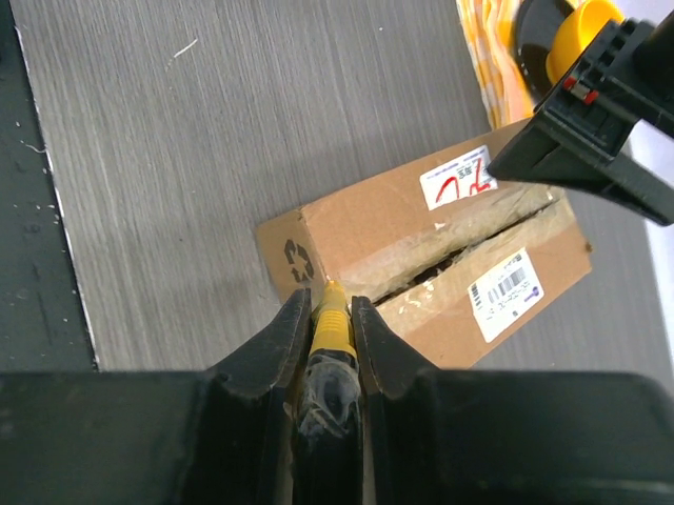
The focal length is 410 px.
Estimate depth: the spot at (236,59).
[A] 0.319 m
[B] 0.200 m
[A]
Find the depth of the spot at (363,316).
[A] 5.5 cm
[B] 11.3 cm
[B]
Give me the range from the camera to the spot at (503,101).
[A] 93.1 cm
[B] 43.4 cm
[B]
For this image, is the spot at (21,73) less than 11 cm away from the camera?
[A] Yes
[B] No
[B]
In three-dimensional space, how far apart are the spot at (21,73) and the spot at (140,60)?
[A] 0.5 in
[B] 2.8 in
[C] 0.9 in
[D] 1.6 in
[B]
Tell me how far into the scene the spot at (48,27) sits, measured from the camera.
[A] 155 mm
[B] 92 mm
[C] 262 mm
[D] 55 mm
[C]
